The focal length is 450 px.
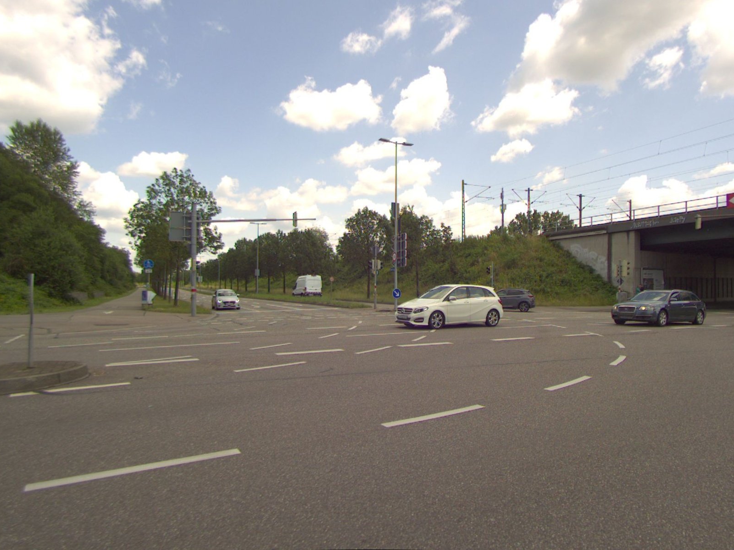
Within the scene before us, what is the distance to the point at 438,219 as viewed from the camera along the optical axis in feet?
169

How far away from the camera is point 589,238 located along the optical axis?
4256cm

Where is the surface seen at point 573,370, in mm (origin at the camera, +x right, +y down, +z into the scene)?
(3493, 1556, 7574)

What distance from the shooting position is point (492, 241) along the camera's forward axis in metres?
51.3

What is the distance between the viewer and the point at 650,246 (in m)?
42.2

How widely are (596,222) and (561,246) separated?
4.60 meters

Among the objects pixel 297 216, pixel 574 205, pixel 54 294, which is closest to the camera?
pixel 297 216

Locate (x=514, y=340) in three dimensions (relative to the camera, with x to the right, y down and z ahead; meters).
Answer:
(3.80, 1.62, 11.62)

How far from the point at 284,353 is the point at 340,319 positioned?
10071mm

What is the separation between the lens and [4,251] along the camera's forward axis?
33232 mm

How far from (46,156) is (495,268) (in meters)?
44.5

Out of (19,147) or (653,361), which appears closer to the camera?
(653,361)

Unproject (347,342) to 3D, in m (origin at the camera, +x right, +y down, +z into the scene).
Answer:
(-0.47, 1.55, 10.81)

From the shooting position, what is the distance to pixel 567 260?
43.1m

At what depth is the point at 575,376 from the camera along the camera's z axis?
22.9ft

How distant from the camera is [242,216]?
26.9 metres

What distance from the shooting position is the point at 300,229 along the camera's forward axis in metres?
73.6

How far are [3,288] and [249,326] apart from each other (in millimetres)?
20084

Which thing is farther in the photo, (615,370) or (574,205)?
(574,205)

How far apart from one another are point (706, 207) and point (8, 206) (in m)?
56.0

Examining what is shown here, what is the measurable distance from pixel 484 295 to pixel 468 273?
97.0 ft

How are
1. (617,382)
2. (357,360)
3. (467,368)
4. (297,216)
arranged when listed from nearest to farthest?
(617,382) < (467,368) < (357,360) < (297,216)

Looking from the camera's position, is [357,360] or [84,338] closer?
[357,360]
